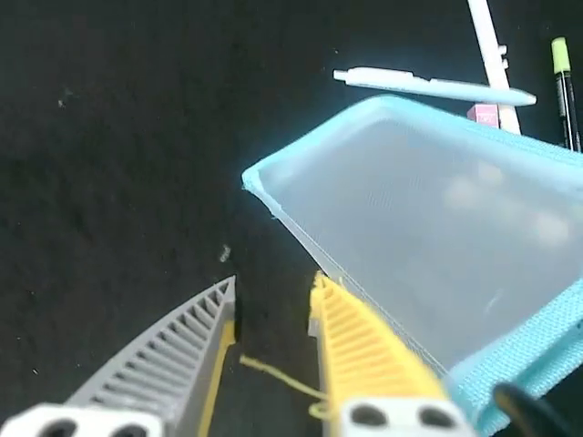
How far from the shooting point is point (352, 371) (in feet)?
0.29

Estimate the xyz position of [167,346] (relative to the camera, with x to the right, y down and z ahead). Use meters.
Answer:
(-0.026, 0.031, 0.096)

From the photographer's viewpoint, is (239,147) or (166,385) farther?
(239,147)

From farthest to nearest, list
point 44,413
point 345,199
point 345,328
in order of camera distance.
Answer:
point 345,199 → point 345,328 → point 44,413

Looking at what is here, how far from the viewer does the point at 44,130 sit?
1.122 ft

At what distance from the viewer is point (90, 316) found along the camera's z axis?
31.6 cm

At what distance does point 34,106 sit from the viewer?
0.35 m

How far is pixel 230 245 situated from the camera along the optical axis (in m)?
0.32

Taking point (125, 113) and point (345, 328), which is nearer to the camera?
point (345, 328)

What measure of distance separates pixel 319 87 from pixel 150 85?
0.14m

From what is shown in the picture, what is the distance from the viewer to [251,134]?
327 millimetres

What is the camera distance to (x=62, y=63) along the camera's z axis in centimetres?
34.9

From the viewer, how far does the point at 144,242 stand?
0.32 m

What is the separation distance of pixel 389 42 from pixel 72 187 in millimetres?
277

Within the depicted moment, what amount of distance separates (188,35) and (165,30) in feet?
0.07

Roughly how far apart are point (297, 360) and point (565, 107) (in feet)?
0.89

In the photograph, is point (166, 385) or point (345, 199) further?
point (345, 199)

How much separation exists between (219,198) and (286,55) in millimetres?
127

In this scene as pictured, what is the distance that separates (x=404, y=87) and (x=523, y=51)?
0.10 m

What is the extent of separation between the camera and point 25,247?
32.9cm

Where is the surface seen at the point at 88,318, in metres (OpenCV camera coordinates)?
(-0.146, 0.080, 0.316)

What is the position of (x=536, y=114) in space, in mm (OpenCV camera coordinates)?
(190, -73, 309)

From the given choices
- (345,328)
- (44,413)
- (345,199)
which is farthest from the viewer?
(345,199)
